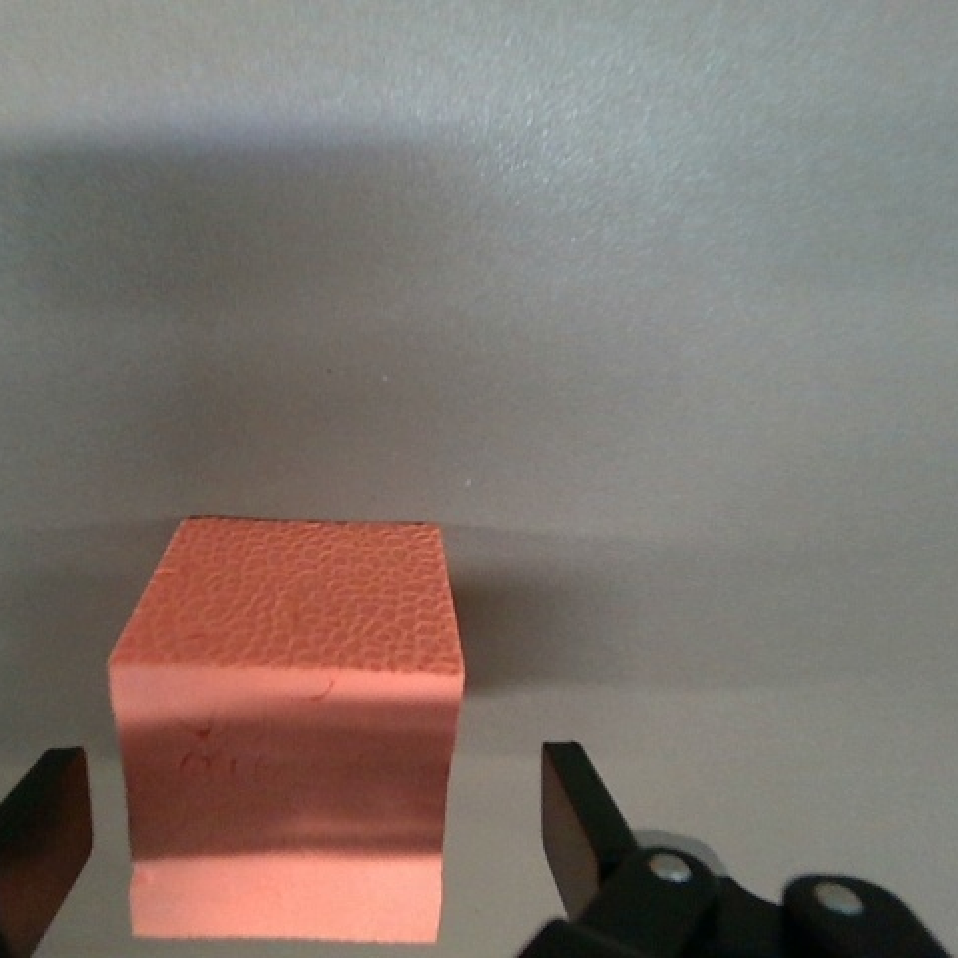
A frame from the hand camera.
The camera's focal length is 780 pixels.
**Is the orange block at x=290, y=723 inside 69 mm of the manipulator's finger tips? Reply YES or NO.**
YES.

